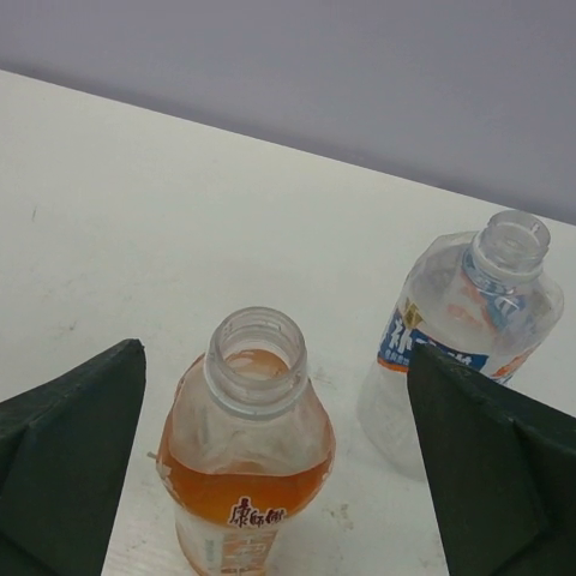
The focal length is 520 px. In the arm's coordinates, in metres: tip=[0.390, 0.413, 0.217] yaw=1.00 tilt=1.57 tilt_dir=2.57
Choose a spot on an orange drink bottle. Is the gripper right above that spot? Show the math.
Orange drink bottle: at (247, 462)
Spot straight below the gripper: (276, 351)
Offset right in the picture: about -0.006 m
Offset up in the picture: about -0.020 m
Picture right, in the arm's axes = (cos(yaw), sin(yaw)) = (cos(1.00), sin(1.00)) = (0.540, 0.841)
Picture up, in the arm's axes = (-sin(yaw), cos(yaw)) = (-0.841, 0.540)
Move = offset right * picture right + offset up * picture up = -0.006 * (0.540, 0.841) + (-0.020) * (-0.841, 0.540) = (0.014, -0.016) m
New position = tip + move = (0.390, 0.413) + (0.014, -0.016) = (0.404, 0.397) m
Length of the move = sqrt(0.014^2 + (-0.016)^2) = 0.021 m
Lined up (within 0.02 m)? 0.021 >= 0.02, so no
